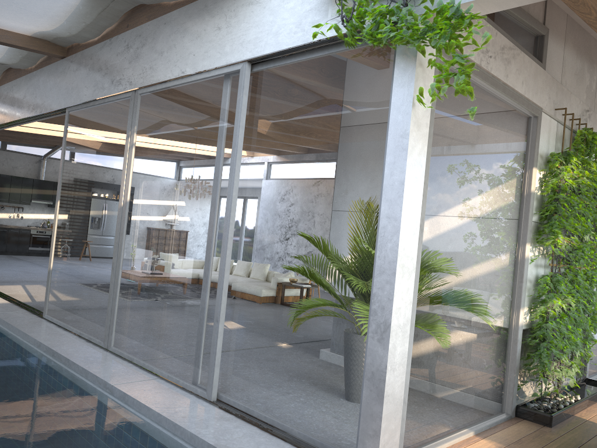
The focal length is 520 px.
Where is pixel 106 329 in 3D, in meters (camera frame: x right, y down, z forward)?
(-2.01, 1.10, 5.41)

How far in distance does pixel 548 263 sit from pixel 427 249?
1835 mm

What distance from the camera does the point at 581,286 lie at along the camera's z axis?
16.2 feet

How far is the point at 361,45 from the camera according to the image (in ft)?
11.3

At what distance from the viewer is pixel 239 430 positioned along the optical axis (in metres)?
3.57

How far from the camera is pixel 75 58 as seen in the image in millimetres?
6635

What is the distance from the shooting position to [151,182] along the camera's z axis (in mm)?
5040

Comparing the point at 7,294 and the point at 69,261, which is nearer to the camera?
the point at 69,261

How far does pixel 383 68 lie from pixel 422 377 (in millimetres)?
2011

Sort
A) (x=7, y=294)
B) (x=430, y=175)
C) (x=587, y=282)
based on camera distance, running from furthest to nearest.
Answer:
(x=7, y=294)
(x=587, y=282)
(x=430, y=175)

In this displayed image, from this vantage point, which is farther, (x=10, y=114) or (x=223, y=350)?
(x=10, y=114)

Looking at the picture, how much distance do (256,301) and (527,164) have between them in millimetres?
2575

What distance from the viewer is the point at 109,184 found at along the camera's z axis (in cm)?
568

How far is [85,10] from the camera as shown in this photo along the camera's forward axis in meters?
5.64

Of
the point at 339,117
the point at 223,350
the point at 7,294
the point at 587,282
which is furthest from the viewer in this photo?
the point at 7,294

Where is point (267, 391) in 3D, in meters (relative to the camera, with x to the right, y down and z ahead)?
(-0.22, 1.22, 3.78)

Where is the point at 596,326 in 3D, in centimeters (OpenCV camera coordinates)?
(310, 107, 539)

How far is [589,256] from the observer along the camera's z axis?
4.92 meters

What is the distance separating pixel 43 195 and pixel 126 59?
38.4ft

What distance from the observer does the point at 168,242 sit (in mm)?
4740

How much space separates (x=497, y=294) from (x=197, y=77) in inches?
124

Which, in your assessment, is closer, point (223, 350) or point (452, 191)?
point (452, 191)

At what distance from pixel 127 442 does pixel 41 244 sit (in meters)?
13.8
